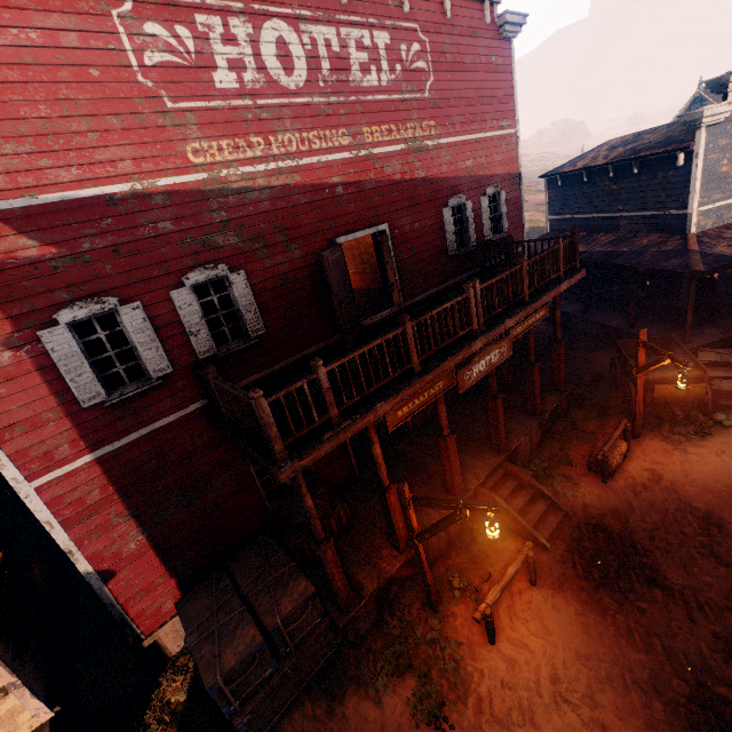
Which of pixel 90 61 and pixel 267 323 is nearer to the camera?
pixel 90 61

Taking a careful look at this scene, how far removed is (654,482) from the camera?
916 centimetres

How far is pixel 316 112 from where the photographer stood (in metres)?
8.01

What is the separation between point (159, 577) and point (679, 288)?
62.5ft

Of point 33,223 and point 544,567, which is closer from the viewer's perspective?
point 33,223

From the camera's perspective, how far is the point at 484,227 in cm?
1241

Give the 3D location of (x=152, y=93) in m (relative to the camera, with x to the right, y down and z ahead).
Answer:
(-3.57, -4.57, 6.12)

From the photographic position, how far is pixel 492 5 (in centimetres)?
1103

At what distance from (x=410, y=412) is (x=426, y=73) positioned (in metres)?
9.26

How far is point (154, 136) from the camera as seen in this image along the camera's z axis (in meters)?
6.24

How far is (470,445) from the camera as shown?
34.6 ft

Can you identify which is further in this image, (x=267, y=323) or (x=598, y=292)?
(x=598, y=292)

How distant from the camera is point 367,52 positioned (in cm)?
859

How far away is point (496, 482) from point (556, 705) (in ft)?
15.8

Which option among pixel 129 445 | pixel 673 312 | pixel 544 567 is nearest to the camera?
pixel 129 445

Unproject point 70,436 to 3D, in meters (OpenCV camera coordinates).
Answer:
(-4.97, 1.18, 6.15)

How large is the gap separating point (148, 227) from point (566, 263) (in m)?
10.0

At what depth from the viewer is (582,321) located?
1709 centimetres

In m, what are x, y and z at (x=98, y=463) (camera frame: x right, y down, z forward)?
(-4.73, 1.73, 6.48)

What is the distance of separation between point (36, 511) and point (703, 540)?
41.4 ft

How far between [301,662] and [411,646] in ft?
6.87

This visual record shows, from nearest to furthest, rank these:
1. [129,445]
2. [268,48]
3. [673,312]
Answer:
[129,445], [268,48], [673,312]

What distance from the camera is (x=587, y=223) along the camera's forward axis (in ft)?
57.7
